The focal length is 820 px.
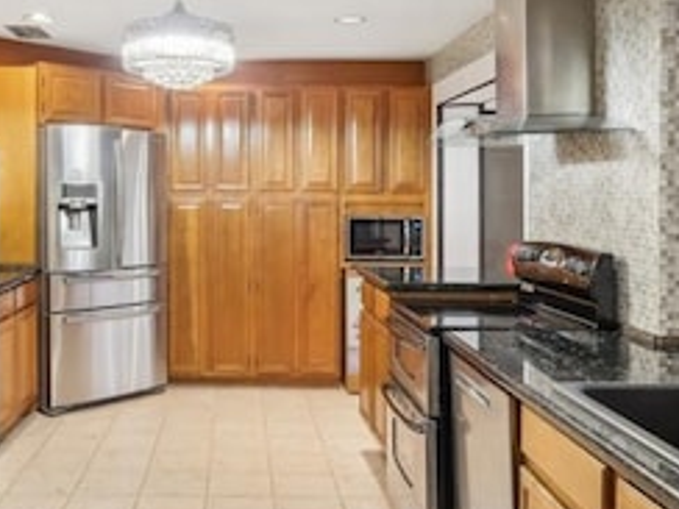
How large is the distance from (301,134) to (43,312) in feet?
7.01

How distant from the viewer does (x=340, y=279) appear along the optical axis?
19.0ft

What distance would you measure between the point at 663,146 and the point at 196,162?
356 centimetres

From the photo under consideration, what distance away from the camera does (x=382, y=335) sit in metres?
4.10

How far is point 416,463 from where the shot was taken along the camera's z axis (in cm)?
307

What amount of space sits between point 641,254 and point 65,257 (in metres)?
3.34

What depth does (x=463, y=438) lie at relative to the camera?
2.74 meters

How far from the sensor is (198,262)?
18.5 ft

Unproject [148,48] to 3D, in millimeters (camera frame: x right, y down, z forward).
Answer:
(-824, -885, 3378)

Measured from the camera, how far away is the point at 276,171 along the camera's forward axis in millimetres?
5695

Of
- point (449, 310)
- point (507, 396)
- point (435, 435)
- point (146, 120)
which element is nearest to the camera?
point (507, 396)

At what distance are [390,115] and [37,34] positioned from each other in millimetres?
2450

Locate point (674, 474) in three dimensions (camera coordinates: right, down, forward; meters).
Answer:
(0.55, 0.36, 1.48)

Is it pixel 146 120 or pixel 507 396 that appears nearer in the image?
pixel 507 396

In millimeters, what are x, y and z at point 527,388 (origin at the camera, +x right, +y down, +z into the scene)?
(451, 324, 2117)

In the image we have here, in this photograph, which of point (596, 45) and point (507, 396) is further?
point (596, 45)

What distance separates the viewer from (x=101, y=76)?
514 cm

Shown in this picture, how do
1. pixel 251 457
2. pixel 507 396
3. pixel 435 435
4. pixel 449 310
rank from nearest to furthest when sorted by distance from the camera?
1. pixel 507 396
2. pixel 435 435
3. pixel 449 310
4. pixel 251 457

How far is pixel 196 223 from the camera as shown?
5.63 m

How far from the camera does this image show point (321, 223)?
5758 mm

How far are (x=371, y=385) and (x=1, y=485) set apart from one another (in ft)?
6.44

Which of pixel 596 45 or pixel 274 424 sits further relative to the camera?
pixel 274 424

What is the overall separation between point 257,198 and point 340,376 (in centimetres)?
139
